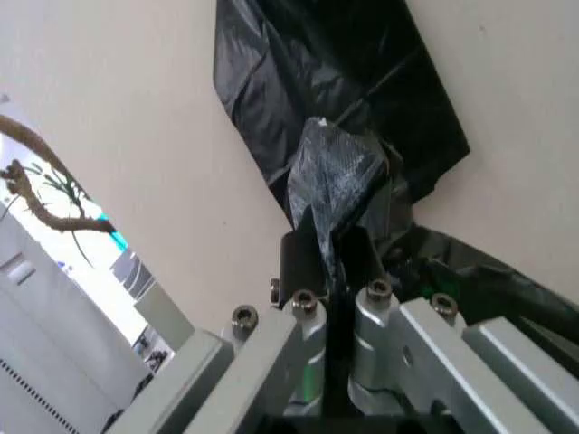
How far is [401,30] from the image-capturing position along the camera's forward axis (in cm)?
37.1

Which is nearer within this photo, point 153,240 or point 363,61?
point 363,61

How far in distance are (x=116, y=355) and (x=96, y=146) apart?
82.9 cm

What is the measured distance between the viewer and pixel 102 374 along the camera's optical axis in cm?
113.6

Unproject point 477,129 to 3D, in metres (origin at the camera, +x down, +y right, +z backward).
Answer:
(-0.094, 0.269, -0.416)

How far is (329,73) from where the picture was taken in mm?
395

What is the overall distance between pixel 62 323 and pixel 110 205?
66.7cm

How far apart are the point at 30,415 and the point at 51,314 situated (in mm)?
254

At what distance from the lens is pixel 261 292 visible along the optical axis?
0.666 m

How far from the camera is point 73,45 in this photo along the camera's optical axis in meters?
0.555

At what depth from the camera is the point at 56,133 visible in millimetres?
655

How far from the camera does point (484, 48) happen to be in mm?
377

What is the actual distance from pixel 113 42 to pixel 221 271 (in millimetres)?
402

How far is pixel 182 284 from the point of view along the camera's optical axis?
736 millimetres

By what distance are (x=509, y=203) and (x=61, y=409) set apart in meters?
1.378

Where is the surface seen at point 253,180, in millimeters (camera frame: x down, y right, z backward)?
(-53, -66, -558)

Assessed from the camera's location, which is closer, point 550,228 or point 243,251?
point 550,228

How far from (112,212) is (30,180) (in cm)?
63.8

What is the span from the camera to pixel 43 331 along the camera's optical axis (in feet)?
3.437

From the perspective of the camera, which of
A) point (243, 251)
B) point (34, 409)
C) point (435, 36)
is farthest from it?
point (34, 409)

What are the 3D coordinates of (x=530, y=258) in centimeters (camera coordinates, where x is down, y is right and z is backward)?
(4.9, 38.5, -46.3)

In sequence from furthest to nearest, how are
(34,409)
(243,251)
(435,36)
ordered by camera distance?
(34,409) → (243,251) → (435,36)

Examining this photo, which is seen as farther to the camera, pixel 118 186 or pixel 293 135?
pixel 118 186
